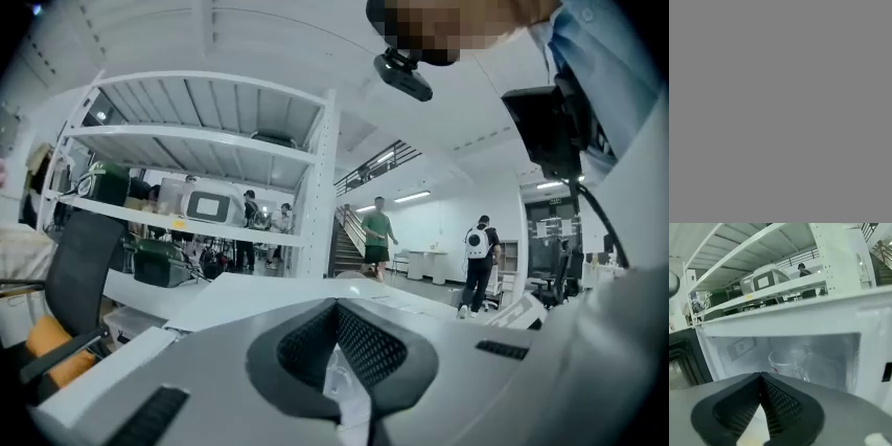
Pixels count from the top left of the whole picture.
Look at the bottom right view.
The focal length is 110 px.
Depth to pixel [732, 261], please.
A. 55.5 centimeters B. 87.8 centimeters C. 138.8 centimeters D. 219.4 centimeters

B.

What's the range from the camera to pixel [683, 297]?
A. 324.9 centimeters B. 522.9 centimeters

A.

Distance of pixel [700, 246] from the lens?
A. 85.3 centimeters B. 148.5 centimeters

A.

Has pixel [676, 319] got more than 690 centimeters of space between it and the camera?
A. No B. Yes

A.

